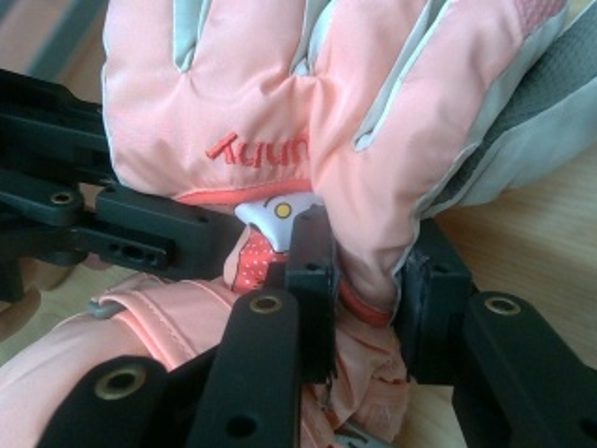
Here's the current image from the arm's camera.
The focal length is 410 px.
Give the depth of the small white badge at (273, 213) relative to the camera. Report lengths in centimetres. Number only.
11
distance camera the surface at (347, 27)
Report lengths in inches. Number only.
3
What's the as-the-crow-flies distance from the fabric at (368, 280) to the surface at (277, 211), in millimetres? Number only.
33
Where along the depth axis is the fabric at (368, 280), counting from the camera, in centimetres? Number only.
9
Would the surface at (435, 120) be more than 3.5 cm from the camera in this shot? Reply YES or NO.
YES
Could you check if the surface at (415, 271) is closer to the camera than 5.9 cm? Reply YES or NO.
NO
